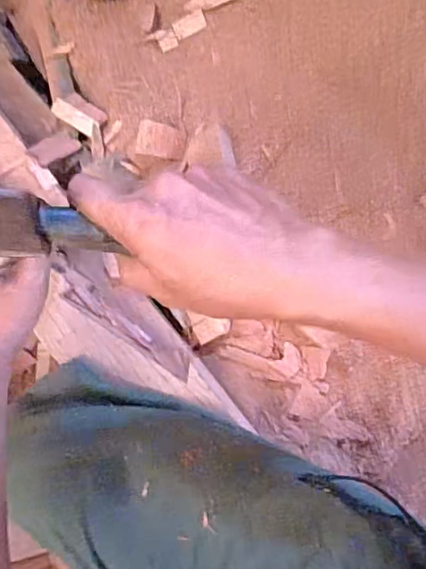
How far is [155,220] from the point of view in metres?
0.272

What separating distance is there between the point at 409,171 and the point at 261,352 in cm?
26.0

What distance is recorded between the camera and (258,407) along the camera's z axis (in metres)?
0.597

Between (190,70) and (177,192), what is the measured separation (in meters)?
0.471

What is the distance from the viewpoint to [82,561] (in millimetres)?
472

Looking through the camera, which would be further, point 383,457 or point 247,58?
point 247,58

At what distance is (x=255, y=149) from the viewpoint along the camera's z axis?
2.087 ft

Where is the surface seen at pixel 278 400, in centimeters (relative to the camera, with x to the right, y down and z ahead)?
(7.3, 12.8, 59.6)

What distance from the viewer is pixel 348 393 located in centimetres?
58.3

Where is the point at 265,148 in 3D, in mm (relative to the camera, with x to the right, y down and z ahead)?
(62, -161, 634)

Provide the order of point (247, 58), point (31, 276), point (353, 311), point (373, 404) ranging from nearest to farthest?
point (353, 311) < point (31, 276) < point (373, 404) < point (247, 58)

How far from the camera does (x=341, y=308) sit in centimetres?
25.8

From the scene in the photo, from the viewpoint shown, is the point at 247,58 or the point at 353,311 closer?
the point at 353,311

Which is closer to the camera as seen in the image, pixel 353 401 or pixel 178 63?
pixel 353 401

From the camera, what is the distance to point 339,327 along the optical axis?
260 mm

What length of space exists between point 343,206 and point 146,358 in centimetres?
27.5

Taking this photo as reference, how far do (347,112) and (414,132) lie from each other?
0.078 metres

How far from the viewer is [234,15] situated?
682mm

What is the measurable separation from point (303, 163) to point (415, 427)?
321 mm

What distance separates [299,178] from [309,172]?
1.3 cm

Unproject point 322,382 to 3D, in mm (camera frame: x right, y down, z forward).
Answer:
(121, 108, 586)

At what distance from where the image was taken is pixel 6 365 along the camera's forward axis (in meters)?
0.380

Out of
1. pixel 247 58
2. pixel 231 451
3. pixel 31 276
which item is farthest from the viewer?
pixel 247 58
